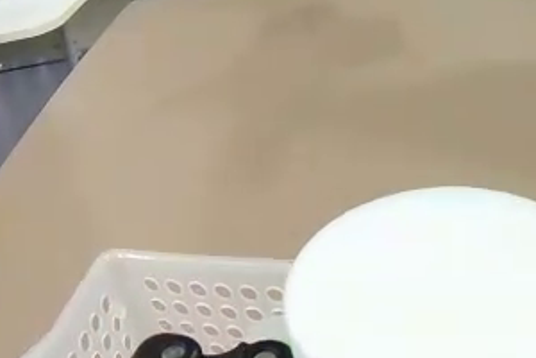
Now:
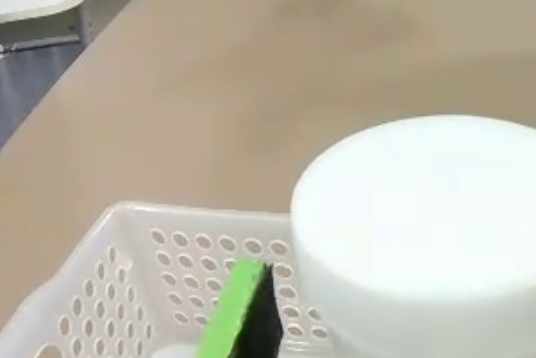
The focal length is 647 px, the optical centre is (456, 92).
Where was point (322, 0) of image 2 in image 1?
[307, 14]
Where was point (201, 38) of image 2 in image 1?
[186, 58]
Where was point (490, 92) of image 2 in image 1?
[482, 106]
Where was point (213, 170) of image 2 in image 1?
[204, 201]
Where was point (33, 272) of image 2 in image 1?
[27, 316]
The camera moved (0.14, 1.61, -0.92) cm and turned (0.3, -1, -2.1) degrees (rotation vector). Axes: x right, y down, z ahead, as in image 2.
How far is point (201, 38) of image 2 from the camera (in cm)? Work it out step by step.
Match in image 1: (186, 58)
Lens distortion: too large to triangulate
Estimated depth: about 68.1 cm
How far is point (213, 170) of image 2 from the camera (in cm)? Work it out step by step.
Match in image 1: (204, 201)
Lens distortion: too large to triangulate
Estimated depth: about 43.1 cm
